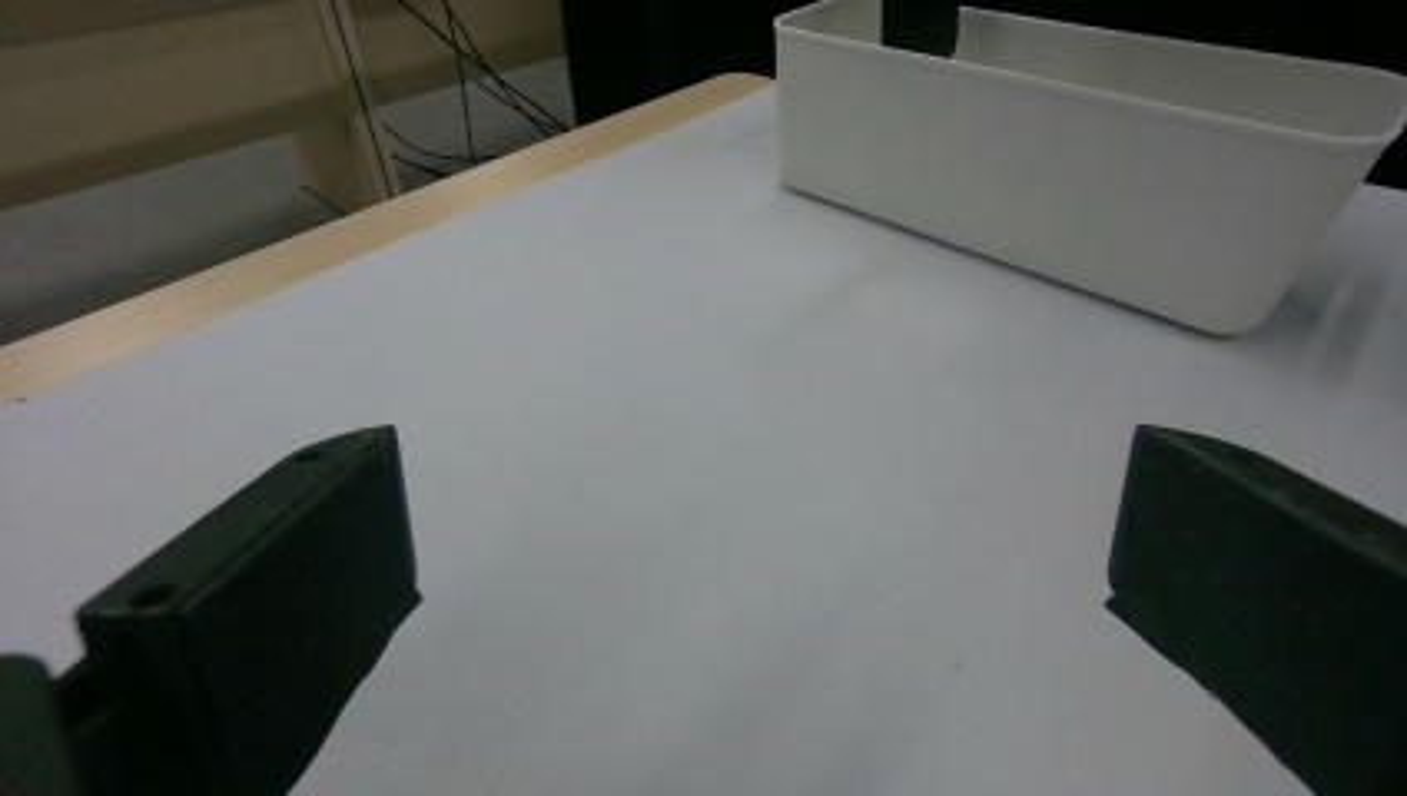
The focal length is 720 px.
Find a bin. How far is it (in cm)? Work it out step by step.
Position in the image: (1066, 170)
Edge pixels: (776, 119), (1343, 208)
Span in pixels = √((1343 - 776)² + (208 - 119)²) = 574 px
Actual span ≈ 26.3 cm
Distance from the camera = focal length · actual span / span in pixels = 720 · 26.3 / 574 = 33.0 cm
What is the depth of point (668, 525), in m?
0.250
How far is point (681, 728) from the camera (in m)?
0.196
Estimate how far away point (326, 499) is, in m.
0.071
